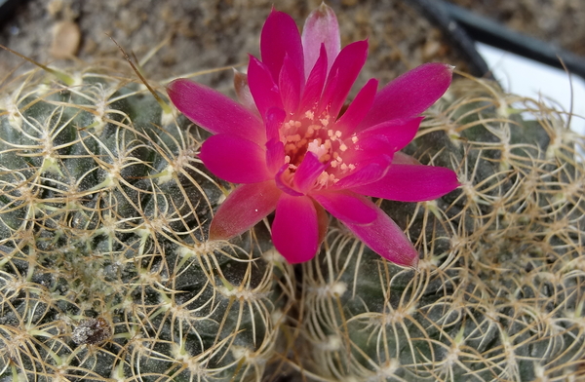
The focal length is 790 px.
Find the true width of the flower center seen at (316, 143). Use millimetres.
10 mm
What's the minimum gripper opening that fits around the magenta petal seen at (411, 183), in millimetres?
5 mm
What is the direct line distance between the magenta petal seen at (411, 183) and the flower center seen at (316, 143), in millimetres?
14 mm
